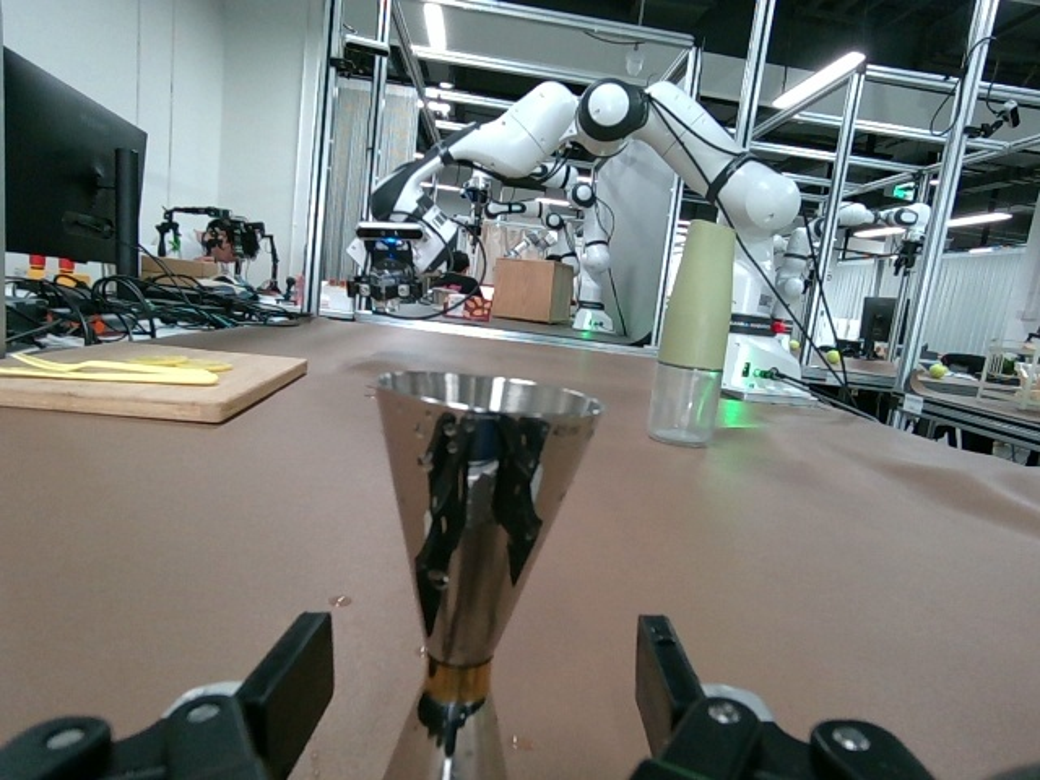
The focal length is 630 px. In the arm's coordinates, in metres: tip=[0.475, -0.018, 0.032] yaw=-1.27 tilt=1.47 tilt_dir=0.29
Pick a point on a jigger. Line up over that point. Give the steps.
Jigger: pixel (488, 488)
Where the gripper would land: (486, 634)
Error right in the image ≈ -0.002 m
Error up in the image ≈ -0.043 m, after correcting for the viewing angle (in raw pixels, the point is above the landing spot)
Image right, in the arm's axes = (cos(yaw), sin(yaw)) = (cos(-1.27), sin(-1.27)) = (0.296, -0.955)
Image up, in the arm's axes = (-sin(yaw), cos(yaw)) = (0.955, 0.296)
Move = error right × image right + error up × image up = -0.002 × (0.296, -0.955) + (-0.043) × (0.955, 0.296) = (-0.042, -0.011) m
Goal = tip + move = (0.475, -0.018) + (-0.042, -0.011) = (0.433, -0.029) m
Length of the move = √((-0.042)² + (-0.011)²) = 0.043 m
Lined up already (within 0.02 m)? 0.043 ≥ 0.02, so no
